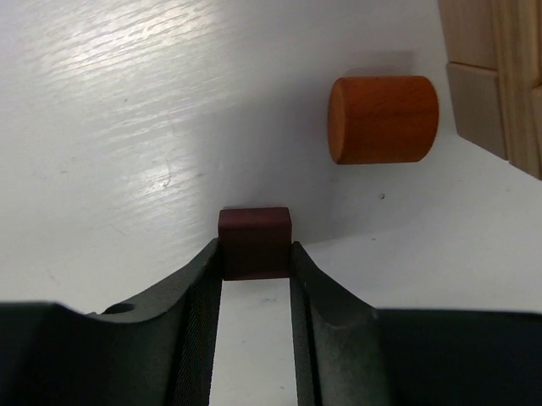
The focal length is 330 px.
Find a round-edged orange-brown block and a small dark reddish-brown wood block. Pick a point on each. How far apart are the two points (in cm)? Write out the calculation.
Round-edged orange-brown block: at (383, 118), depth ≈ 10.0 cm
Small dark reddish-brown wood block: at (254, 243), depth ≈ 13.4 cm
Gap across the image ≈ 5.8 cm
Depth gap = 13.4 − 10.0 = 3.4 cm
Straight-line distance = √(gap across the image² + depth gap²) = √(5.8² + 3.4²) = 6.7 cm
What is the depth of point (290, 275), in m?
0.099
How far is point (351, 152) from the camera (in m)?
0.105
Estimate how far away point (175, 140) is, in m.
0.128
